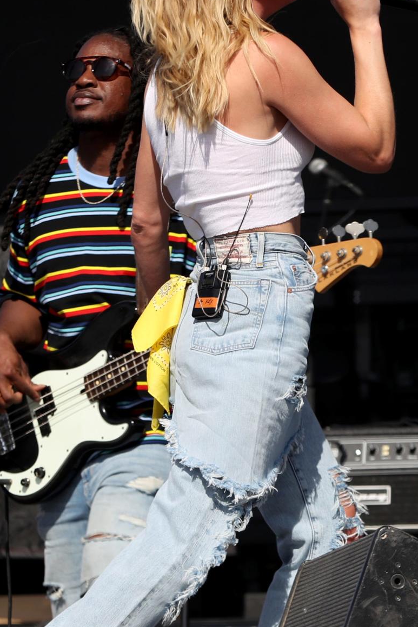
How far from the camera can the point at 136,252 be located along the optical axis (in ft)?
15.4

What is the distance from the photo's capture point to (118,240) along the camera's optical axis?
18.6ft

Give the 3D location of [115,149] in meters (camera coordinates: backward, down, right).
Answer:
(-5.84, -0.41, -0.23)

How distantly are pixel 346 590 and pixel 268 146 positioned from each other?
947 mm

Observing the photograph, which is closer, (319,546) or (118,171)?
(319,546)

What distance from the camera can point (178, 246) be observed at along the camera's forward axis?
225 inches

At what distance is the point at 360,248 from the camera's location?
5.69 metres

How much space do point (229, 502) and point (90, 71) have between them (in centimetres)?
219

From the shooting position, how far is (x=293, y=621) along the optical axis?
395 cm

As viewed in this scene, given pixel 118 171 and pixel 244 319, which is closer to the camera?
pixel 244 319

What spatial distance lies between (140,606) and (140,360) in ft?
5.75

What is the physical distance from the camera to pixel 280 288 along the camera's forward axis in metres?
4.09

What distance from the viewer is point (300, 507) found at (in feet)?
14.2

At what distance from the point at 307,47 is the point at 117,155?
330 inches

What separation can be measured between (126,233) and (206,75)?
164cm

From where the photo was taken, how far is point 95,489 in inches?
216

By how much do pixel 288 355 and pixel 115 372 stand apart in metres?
1.62

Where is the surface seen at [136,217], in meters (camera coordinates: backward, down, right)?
(-4.66, -0.19, -0.14)

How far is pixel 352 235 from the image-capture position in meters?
5.77

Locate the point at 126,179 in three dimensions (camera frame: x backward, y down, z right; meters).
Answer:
(-5.69, -0.32, -0.20)
